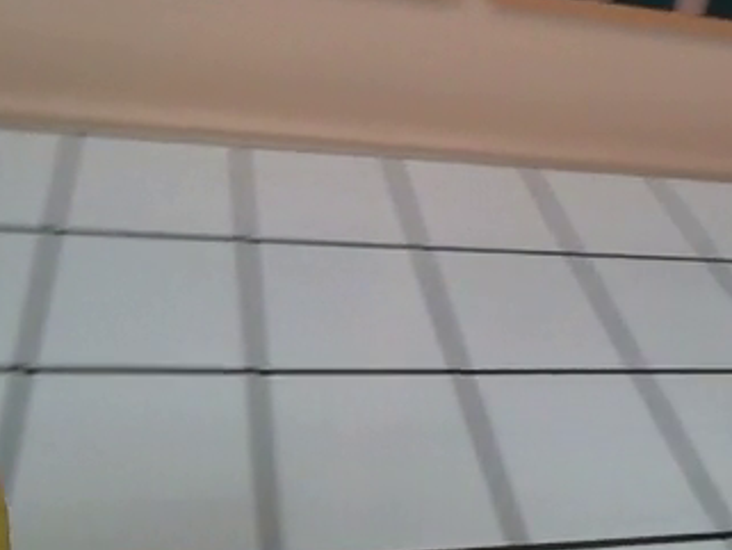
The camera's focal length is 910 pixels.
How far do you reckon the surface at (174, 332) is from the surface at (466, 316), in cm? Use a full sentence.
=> The segment joining the surface at (174, 332) and the surface at (466, 316) has a length of 15.0 cm.
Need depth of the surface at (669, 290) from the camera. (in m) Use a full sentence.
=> The surface at (669, 290) lies at roughly 0.534 m from the camera.
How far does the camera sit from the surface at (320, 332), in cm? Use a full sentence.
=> Relative to the camera, the surface at (320, 332) sits at a depth of 45.6 cm.
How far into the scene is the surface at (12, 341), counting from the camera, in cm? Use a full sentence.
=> In camera coordinates, the surface at (12, 341) has a depth of 41.7 cm.
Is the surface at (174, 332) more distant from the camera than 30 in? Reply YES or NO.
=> NO.
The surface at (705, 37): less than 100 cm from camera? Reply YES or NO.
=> YES.
